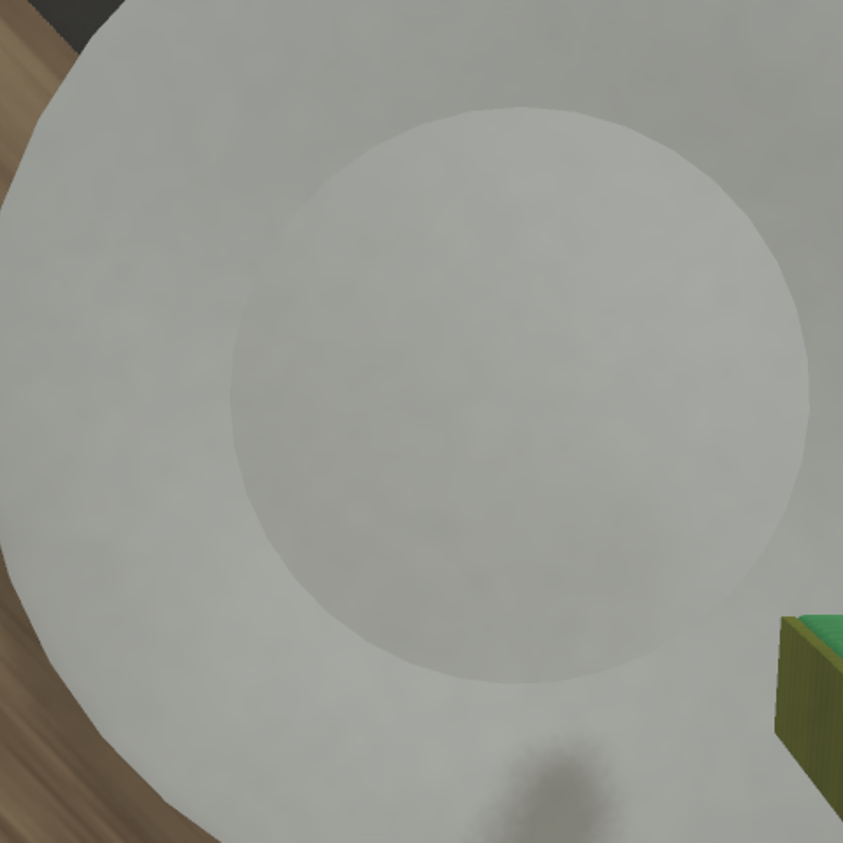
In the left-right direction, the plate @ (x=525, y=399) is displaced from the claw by 26 millimeters to the right.
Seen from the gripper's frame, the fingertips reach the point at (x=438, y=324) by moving 10 millimeters to the right, 44 millimeters up and 53 millimeters forward.
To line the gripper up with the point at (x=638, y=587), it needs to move 47 millimeters to the right.
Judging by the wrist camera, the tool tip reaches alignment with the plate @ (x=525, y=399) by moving up.
